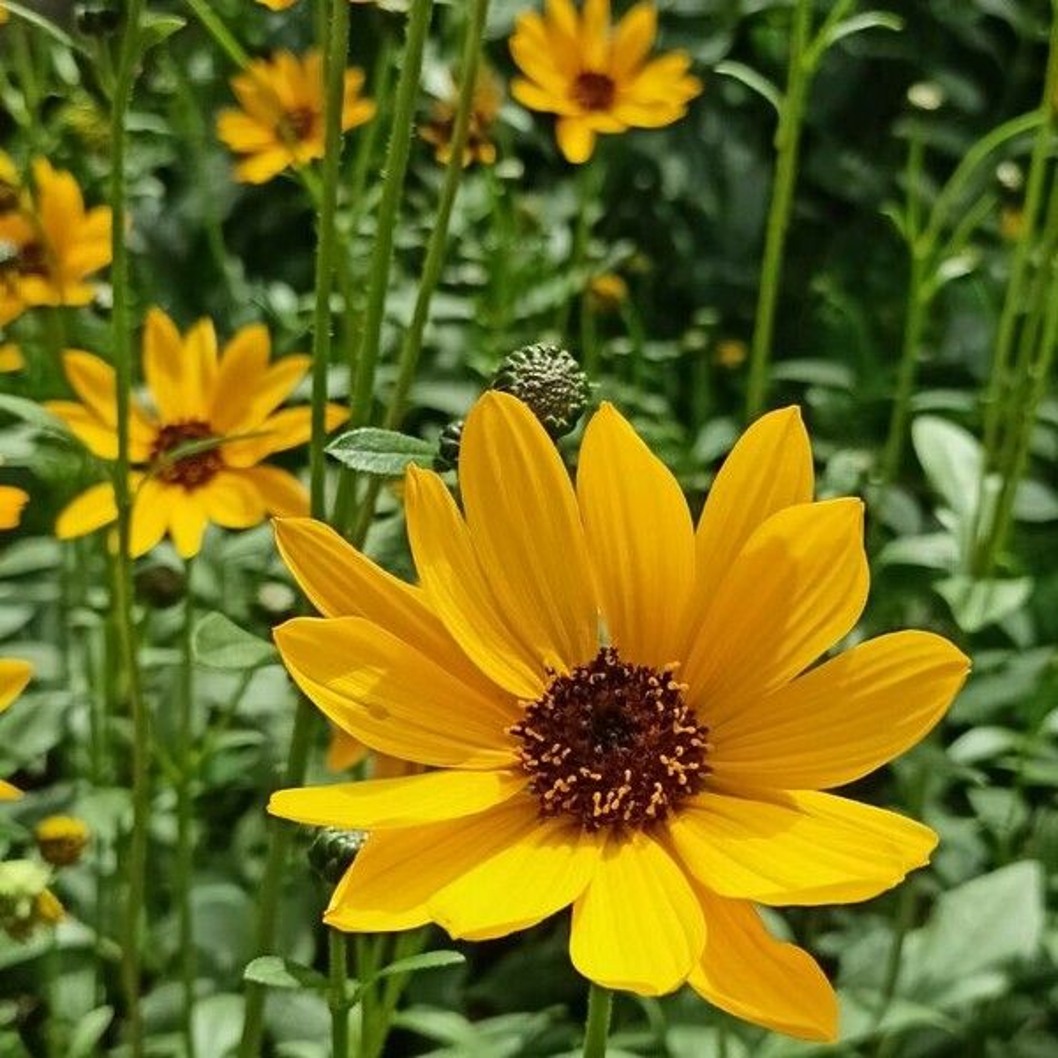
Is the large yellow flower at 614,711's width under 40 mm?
no

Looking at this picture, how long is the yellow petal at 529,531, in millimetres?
27

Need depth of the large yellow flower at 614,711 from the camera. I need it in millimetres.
249

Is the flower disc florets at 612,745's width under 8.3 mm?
no

